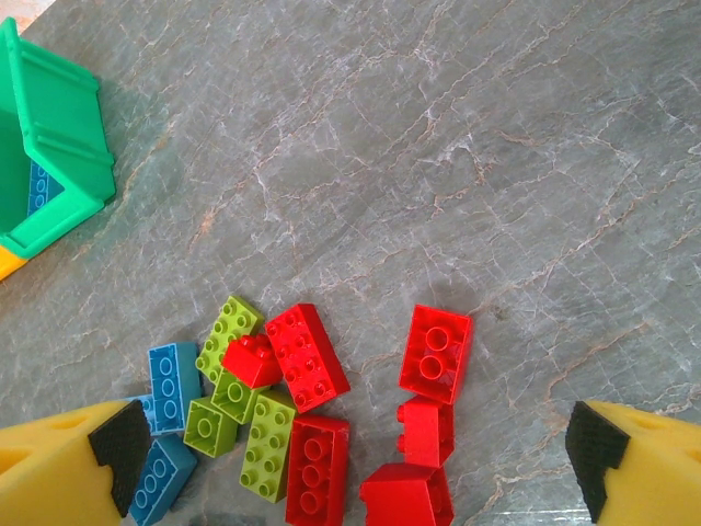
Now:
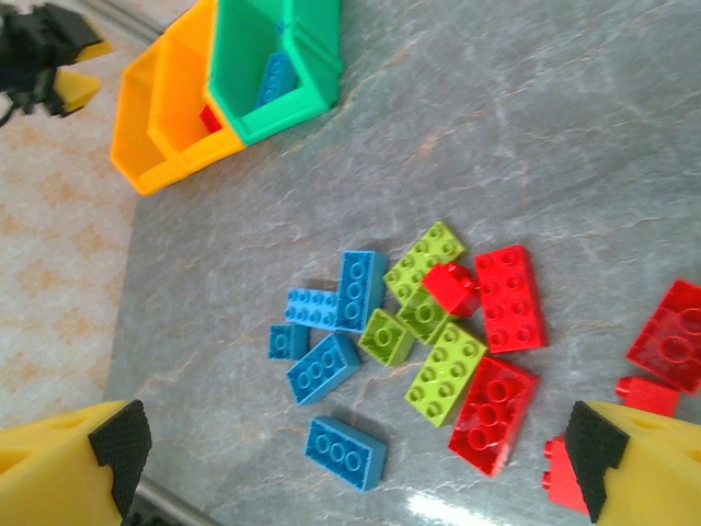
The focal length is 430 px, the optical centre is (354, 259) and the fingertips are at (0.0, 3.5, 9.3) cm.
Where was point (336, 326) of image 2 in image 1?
[159, 429]
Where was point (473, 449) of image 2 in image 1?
[308, 514]
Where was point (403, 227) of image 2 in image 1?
[204, 308]
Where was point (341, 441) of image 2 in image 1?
out of view
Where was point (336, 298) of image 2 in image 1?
[152, 400]
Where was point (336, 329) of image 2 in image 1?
[161, 432]
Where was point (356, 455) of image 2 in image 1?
out of view
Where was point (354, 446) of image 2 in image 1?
out of view
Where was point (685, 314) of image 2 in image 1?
[430, 334]
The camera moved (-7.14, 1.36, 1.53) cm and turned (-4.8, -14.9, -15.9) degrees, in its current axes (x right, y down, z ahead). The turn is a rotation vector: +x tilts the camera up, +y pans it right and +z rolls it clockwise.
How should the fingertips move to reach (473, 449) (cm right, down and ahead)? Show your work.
Same point in image 1: (308, 514)
Lens distortion: small
Corrected for the turn = (308, 514) rotated by (4.8, 14.9, 15.9) degrees = (359, 459)
Shift in x = 359 - 473 = -114 px
Pixels from centre = 359 - 354 = 5 px
Depth = (focal length · move right - pixels from centre · move ahead) / shift = (430 · (-7.14) - 5 · 1.53) / (-114) = (-3070.2 - 7.65) / (-114) = -3077.85 / (-114) = 27.0 cm
Right of the camera ≈ 7.5 cm
Down from the camera ≈ 12.1 cm
From the fingertips = (right, down, depth) - fingertips = (7.5, 12.1, 27.0) - (0.0, 3.5, 9.3) = (7.5, 8.6, 17.7) cm
If I closed now, would that point be between the fingertips? no
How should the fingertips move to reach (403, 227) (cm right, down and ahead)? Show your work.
Same point in image 1: (204, 308)
Lens distortion: small
Corrected for the turn = (204, 308) rotated by (4.8, 14.9, 15.9) degrees = (318, 245)
Shift in x = 318 - 403 = -85 px
Pixels from centre = 318 - 354 = -36 px
Depth = (focal length · move right - pixels from centre · move ahead) / shift = (430 · (-7.14) - (-36) · 1.53) / (-85) = (-3070.2 - (-55.08)) / (-85) = -3015.12 / (-85) = 35.5 cm
Right of the camera = (x - centre x) · depth / focal length = (403 - 354) · 35.5 / 430 = 4.0 cm
Down from the camera = (y - centre y) · depth / focal length = (227 - 259) · 35.5 / 430 = -2.6 cm
From the fingertips = (right, down, depth) - fingertips = (4.0, -2.6, 35.5) - (0.0, 3.5, 9.3) = (4.0, -6.1, 26.2) cm
If I closed now, would that point be between the fingertips? no
